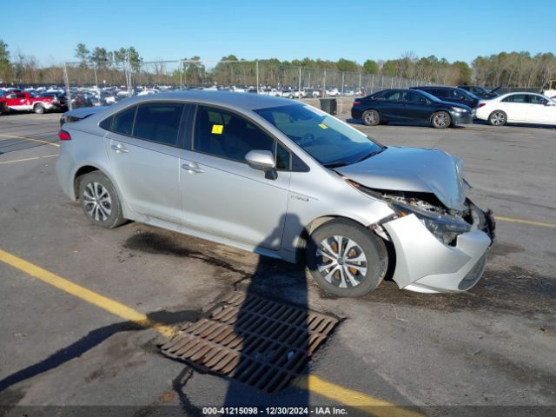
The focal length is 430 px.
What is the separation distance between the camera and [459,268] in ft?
11.6

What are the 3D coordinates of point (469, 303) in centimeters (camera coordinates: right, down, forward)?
(170, 85, 380)

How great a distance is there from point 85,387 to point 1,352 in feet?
2.75

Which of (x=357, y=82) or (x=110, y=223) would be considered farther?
(x=357, y=82)

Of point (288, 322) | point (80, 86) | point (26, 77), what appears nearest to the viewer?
point (288, 322)

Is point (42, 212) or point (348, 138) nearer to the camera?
point (348, 138)

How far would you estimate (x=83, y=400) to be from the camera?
8.55ft

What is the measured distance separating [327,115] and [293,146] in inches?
61.3

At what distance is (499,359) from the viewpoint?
3.03 meters

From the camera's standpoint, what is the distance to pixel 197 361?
2.98 m

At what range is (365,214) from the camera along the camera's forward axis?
361 cm

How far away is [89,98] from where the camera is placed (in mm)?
24031

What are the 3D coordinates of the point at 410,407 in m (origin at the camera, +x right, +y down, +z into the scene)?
(0.80, 1.21, 2.59)

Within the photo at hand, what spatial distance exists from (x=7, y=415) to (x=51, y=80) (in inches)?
3266

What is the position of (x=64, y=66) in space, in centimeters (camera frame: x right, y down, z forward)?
(-1215, -809, 2434)

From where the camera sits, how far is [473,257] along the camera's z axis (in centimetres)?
353

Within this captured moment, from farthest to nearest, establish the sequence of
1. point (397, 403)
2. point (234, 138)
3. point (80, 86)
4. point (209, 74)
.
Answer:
1. point (80, 86)
2. point (209, 74)
3. point (234, 138)
4. point (397, 403)

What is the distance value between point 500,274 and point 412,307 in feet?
4.25

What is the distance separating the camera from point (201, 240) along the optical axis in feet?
17.1

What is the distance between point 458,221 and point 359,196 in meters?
0.86

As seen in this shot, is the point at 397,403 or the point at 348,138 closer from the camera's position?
the point at 397,403

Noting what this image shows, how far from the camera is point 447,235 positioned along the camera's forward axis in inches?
140

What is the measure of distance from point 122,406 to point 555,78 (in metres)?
93.3
